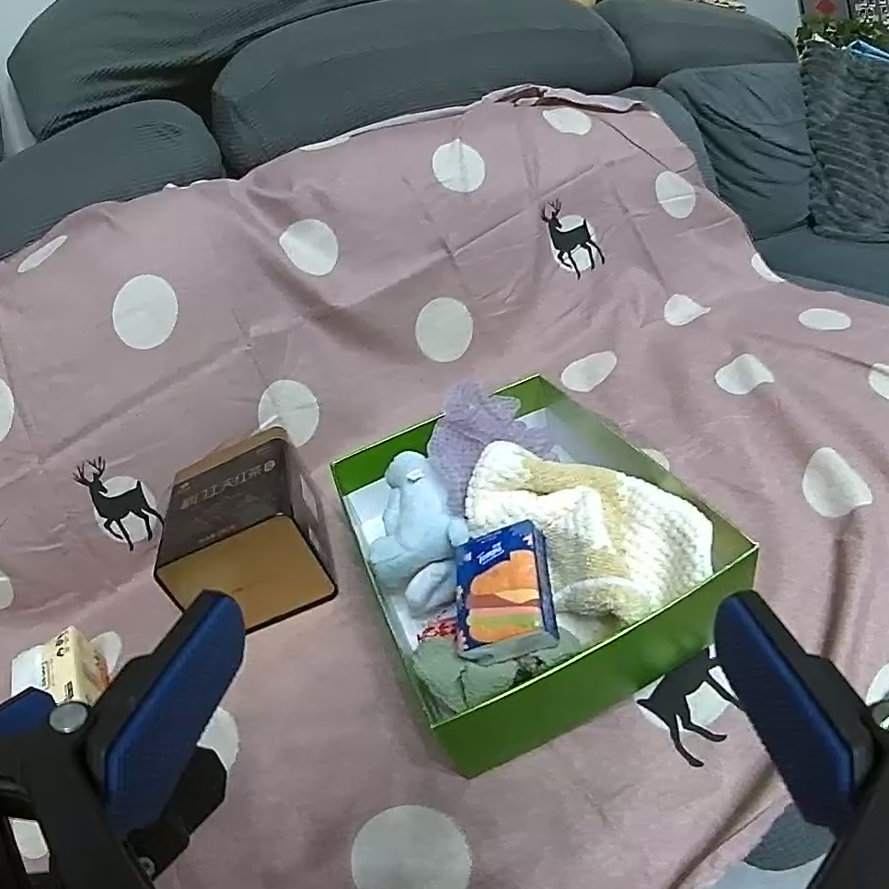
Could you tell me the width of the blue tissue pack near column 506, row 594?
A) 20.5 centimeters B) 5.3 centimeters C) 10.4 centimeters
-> B)
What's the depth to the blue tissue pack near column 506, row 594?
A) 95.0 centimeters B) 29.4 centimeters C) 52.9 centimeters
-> B)
